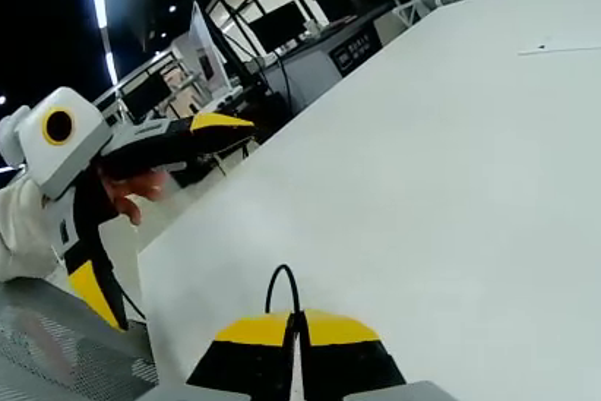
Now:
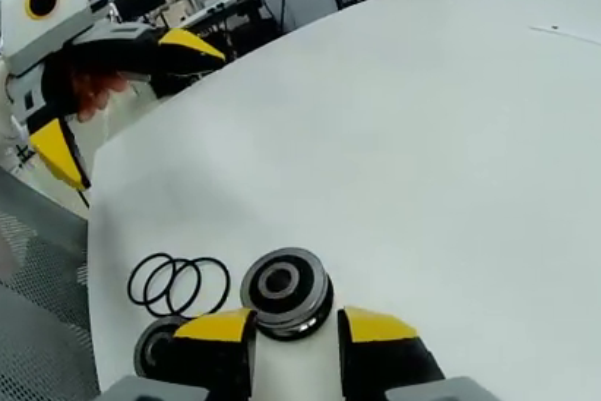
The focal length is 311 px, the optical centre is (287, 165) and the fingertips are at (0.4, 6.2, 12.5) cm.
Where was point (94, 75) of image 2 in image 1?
[129, 178]
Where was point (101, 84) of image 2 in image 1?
[138, 183]
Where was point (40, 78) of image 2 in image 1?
[72, 203]
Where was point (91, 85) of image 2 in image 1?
[128, 187]
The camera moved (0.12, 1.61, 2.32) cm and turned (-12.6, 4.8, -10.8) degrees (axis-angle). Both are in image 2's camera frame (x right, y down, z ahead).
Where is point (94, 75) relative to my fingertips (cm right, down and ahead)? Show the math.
In image 1: (129, 178)
Lens distortion: too large to triangulate
Estimated depth ≈ 20.9 cm
Right of the camera ≈ -15.6 cm
Down from the camera ≈ -7.3 cm
From the fingertips = (right, down, depth) − fingertips = (-15.6, -7.3, 20.9) − (0.4, 6.2, 12.5) = (-16.0, -13.5, 8.4) cm
Between the fingers? no
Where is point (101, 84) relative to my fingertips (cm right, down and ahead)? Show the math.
In image 1: (138, 183)
Lens distortion: too large to triangulate
Estimated depth ≈ 21.6 cm
Right of the camera ≈ -15.2 cm
Down from the camera ≈ -6.7 cm
From the fingertips = (right, down, depth) − fingertips = (-15.2, -6.7, 21.6) − (0.4, 6.2, 12.5) = (-15.6, -12.9, 9.1) cm
Between the fingers? no
